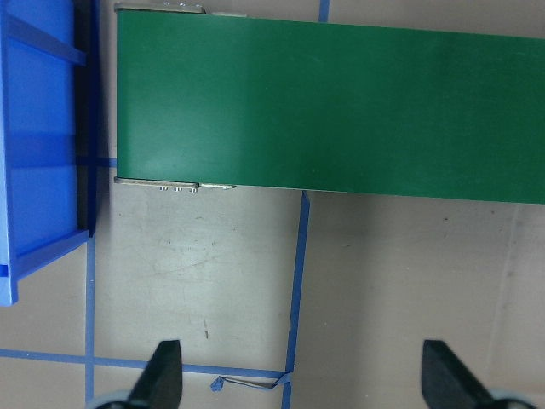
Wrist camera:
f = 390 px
What's the sideways correction so the jaws line up with the blue bin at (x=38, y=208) in centimeters? 23.2 cm to the left
How far vertically does the blue bin sit from the gripper's forward line, in the gripper's own frame in centimeters? 3.2 cm up
Ignoring left-right and up-down, how far ahead of the fingers along the gripper's axis is the blue bin in centimeters? 20.7 cm
